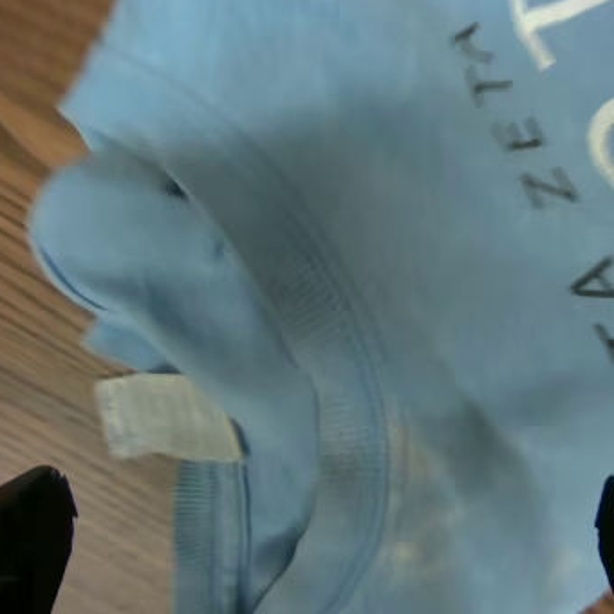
Seen from the wrist camera, the T-shirt at pixel (470, 204) is offset from the fingertips by 4.3 centimetres right.
The range from the camera to the T-shirt at pixel (470, 204) is 19.0 centimetres.
